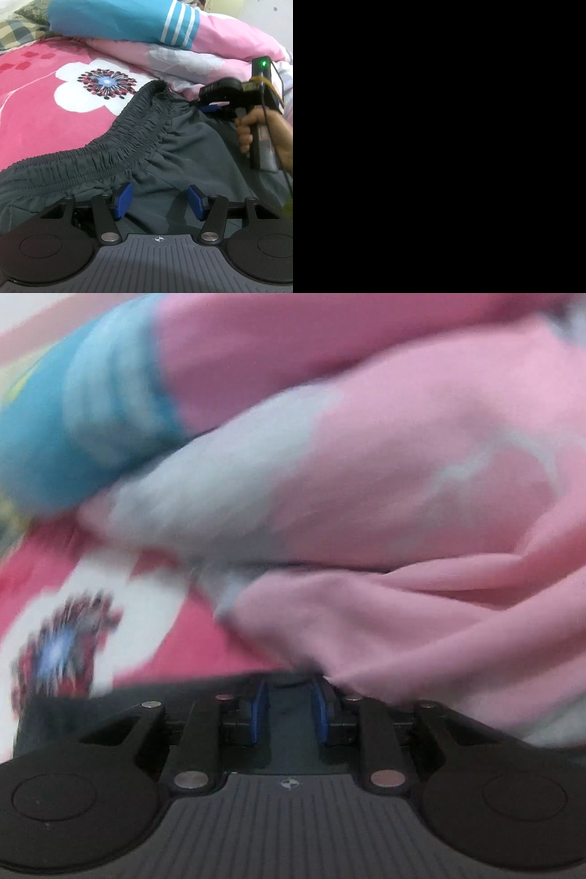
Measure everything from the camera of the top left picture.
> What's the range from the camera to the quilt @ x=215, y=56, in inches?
Roughly 13.3 in.
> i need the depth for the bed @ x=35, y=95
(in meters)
0.222 m or so.
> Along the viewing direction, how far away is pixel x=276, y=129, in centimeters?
I'd say 18.9 cm.
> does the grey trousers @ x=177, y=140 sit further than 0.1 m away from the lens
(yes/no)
yes
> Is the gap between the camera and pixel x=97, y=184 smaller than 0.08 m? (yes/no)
no
